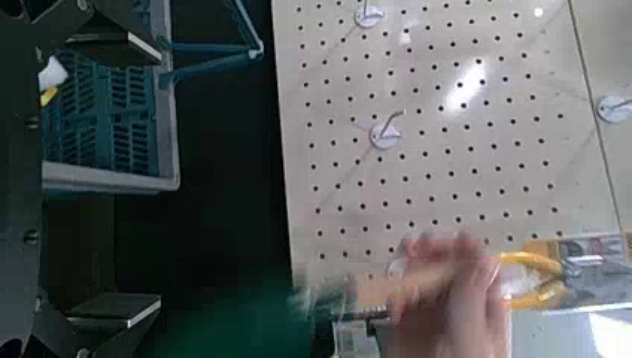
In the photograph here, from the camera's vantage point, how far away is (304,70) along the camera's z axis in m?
0.446

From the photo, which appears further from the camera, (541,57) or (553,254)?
(541,57)

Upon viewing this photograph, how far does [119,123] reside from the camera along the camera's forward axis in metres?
0.368

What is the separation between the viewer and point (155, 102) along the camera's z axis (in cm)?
36.3

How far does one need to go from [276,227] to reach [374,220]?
0.132 metres

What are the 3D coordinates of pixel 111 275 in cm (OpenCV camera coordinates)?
(-29.4, 13.4, 45.5)

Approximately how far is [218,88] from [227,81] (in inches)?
0.68

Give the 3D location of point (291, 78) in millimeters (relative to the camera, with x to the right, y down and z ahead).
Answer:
(-36, -143, 447)

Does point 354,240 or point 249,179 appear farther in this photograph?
point 249,179

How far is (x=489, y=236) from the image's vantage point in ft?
1.286

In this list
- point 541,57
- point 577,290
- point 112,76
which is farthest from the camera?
point 541,57

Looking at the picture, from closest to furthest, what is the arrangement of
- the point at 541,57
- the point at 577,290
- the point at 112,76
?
the point at 577,290 < the point at 112,76 < the point at 541,57

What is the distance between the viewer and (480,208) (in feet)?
1.304

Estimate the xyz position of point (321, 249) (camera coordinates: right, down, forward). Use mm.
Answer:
(5, 87, 410)

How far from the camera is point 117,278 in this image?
455 mm

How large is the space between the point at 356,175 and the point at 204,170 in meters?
0.217

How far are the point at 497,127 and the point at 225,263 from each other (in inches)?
15.65

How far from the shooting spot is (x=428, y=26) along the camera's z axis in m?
0.437

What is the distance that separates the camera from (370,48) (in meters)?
0.441

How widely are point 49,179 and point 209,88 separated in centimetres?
29.8

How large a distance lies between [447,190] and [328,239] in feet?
0.532

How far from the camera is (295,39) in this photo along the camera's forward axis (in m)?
0.455
